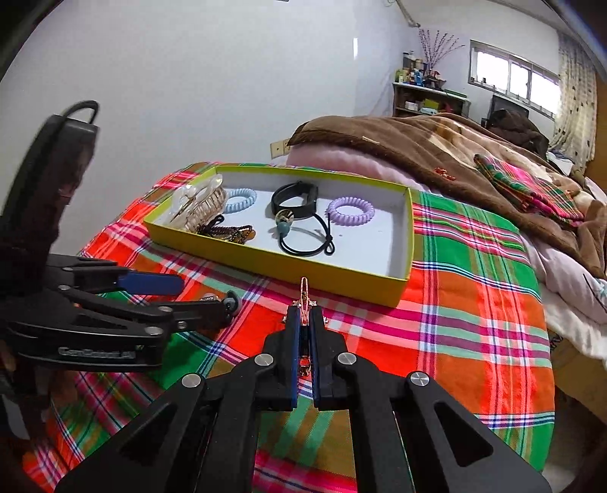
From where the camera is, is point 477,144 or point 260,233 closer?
point 260,233

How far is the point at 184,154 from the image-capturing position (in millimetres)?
849

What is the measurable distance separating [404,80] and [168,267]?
2.423 m

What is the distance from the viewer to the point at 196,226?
0.763ft

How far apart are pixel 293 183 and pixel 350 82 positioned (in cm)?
155.4

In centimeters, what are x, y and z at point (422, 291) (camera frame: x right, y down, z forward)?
(10.0, 3.1, 17.5)

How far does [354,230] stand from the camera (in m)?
0.235

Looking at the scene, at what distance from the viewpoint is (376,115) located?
5.566 feet

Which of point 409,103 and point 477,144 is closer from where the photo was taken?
point 477,144

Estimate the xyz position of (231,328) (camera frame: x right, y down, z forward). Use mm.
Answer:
(-52, 54, 160)

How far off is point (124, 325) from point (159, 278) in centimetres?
10.0

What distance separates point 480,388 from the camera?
4.14 inches

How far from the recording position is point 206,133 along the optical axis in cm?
87.1

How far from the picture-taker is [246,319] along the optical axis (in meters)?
0.166

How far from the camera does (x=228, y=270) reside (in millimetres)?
204

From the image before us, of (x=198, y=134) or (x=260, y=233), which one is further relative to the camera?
(x=198, y=134)

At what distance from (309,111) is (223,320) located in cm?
139.7

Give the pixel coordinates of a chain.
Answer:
(304, 292)
